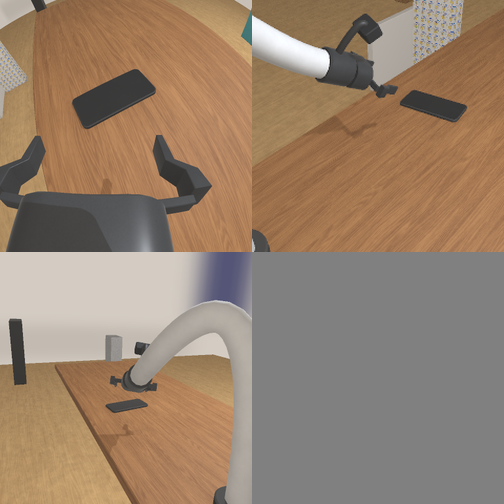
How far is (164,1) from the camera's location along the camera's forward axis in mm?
490

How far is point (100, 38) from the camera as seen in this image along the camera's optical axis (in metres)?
0.38

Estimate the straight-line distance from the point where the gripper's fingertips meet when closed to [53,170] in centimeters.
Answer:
16.1

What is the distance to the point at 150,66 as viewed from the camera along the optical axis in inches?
12.41

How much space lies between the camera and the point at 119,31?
38.6 cm

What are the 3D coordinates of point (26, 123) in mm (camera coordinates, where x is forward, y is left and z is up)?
(1246, 928, 22)

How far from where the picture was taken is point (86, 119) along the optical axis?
0.854 ft

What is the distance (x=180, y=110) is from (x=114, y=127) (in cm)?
12.2

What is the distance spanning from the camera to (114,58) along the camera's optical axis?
13.15 inches

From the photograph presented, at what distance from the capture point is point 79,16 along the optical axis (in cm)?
46.4

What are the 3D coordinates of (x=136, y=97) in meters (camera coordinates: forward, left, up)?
(0.273, -0.018, 0.050)

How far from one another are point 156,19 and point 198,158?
43.0cm

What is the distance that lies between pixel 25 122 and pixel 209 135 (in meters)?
1.48

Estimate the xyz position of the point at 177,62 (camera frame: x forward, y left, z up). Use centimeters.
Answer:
(31.9, -11.9, 14.3)

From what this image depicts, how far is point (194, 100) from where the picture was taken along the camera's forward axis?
0.27 metres

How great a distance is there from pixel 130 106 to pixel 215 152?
168mm

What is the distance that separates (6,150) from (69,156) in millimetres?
1370

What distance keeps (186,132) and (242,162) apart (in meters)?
0.12

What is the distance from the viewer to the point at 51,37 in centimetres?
41.4
